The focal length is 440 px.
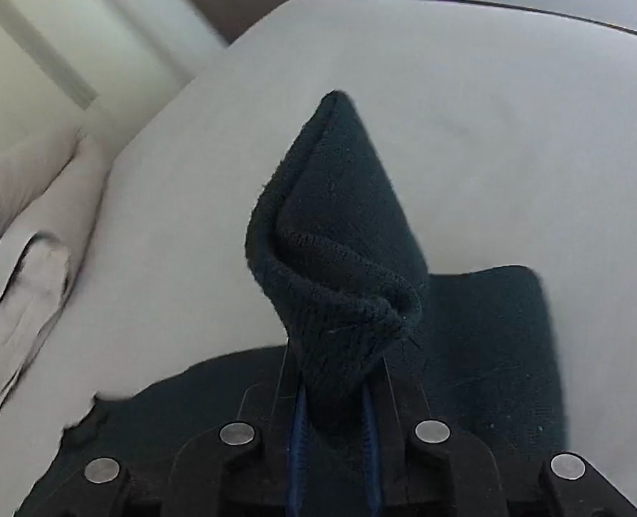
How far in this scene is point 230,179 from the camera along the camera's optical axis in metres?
0.643

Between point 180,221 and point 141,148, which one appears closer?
point 180,221

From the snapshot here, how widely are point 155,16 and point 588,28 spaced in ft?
8.308

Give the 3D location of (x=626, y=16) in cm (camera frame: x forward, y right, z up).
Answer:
(94.4, 93.0, 72.1)

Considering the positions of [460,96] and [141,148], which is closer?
[460,96]

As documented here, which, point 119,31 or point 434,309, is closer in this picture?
point 434,309

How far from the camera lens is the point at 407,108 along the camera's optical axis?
0.446 meters

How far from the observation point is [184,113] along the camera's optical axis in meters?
1.170

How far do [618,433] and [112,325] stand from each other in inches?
24.96

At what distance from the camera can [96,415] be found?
484 mm

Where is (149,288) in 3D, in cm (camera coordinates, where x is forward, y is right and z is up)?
(60.3, -24.3, -4.4)

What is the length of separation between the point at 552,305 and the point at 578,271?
2.7 cm

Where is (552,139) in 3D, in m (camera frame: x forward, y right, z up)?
(0.291, 0.176, 0.088)

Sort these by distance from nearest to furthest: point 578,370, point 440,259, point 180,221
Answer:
point 578,370, point 440,259, point 180,221

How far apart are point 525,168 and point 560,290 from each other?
10.9 cm

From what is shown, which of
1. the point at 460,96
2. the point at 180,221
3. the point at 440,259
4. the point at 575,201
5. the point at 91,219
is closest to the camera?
the point at 575,201

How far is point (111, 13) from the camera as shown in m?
1.985

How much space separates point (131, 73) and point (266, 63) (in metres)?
1.613

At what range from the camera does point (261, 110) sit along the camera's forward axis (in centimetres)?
74.7

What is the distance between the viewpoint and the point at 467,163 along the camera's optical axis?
34.0 centimetres

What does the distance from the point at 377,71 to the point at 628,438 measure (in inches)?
20.29

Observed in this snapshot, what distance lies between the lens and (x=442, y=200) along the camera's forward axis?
0.338m

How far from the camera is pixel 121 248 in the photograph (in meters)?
0.791
